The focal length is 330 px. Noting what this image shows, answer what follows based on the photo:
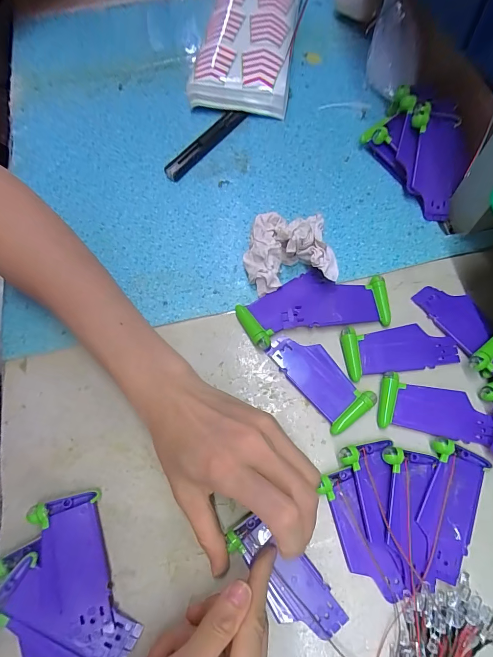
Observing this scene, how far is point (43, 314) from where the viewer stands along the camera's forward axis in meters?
0.300

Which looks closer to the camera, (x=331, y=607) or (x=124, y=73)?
(x=331, y=607)

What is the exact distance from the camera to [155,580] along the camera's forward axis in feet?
0.686

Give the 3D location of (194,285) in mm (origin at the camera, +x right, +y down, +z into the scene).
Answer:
(-44, -34, 306)

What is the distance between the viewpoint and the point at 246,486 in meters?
0.164

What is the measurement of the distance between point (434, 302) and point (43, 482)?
0.340m

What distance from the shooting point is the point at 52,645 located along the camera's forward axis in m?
0.186

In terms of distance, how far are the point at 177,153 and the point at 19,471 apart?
32.1cm

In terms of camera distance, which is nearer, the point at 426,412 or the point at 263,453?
the point at 263,453

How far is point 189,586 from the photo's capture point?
8.12 inches

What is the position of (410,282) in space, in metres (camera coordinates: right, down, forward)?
(0.146, -0.037, 0.294)

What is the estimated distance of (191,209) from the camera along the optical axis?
339mm

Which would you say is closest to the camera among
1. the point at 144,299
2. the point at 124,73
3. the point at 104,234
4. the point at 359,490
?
the point at 359,490

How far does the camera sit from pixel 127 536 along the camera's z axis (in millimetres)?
222

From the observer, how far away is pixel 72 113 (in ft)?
1.314

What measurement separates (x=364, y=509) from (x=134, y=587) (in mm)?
167

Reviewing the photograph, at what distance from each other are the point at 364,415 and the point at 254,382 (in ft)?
0.296

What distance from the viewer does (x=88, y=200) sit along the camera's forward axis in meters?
0.353

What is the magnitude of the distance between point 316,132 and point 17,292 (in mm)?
324

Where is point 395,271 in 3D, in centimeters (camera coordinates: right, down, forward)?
(13.5, -4.7, 29.9)

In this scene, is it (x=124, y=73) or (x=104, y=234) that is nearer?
(x=104, y=234)

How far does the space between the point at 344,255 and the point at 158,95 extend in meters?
0.273

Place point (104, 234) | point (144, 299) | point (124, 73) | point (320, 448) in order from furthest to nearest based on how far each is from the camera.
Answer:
point (124, 73)
point (104, 234)
point (144, 299)
point (320, 448)
